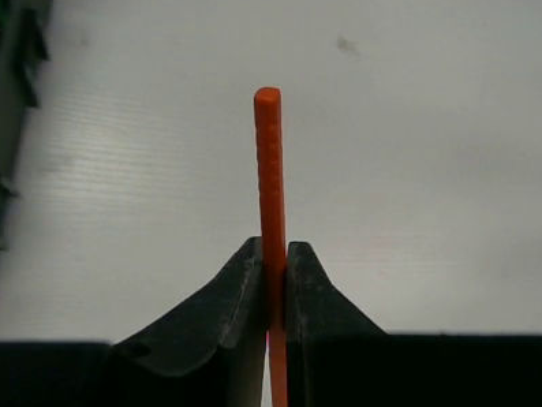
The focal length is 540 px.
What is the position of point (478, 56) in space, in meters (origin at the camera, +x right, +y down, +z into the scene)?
(0.180, -0.127, 0.448)

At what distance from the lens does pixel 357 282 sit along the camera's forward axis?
1.261ft

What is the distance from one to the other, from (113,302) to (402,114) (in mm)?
254

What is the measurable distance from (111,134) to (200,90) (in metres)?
0.068

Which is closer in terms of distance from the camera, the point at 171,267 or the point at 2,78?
the point at 2,78

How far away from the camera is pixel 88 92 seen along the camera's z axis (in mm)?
356

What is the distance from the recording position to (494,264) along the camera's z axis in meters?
0.417

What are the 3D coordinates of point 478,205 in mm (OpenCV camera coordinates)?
(168, 2, 423)

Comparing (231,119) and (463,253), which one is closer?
(231,119)

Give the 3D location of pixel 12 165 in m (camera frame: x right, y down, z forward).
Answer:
(-0.154, -0.023, 0.326)

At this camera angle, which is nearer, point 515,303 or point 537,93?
point 515,303

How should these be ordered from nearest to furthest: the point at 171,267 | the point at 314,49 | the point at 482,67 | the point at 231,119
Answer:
1. the point at 171,267
2. the point at 231,119
3. the point at 314,49
4. the point at 482,67

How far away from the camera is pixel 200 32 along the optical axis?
1.260 ft

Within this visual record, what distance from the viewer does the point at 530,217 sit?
43.4 cm

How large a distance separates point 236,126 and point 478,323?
0.777 ft

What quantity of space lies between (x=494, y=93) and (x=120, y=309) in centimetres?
34.5

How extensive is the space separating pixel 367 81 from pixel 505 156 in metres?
0.136

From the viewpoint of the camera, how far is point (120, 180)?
0.353 meters

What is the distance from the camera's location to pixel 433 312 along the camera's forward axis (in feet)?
1.300

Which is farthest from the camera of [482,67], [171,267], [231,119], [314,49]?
[482,67]

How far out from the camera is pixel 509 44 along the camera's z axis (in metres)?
0.460

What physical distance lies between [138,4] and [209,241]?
0.173 metres

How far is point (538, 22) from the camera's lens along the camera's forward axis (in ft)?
1.554
